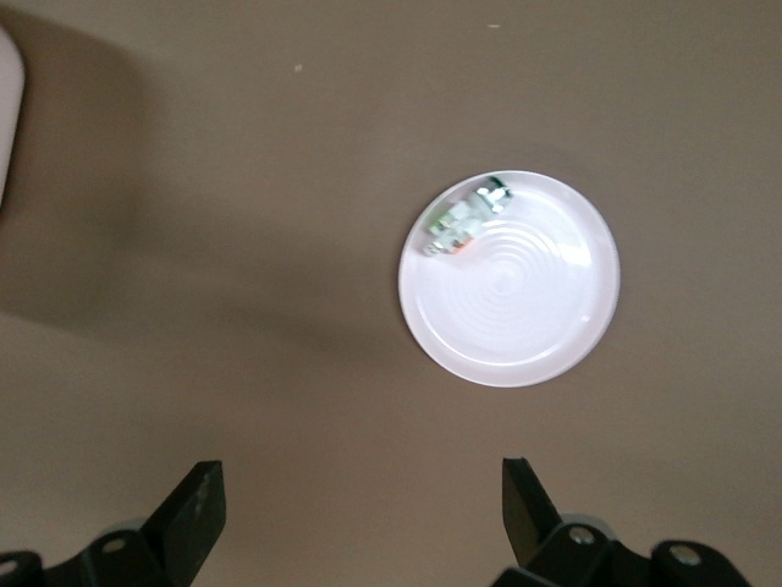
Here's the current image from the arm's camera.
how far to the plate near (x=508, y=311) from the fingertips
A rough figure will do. Approx. 28 centimeters
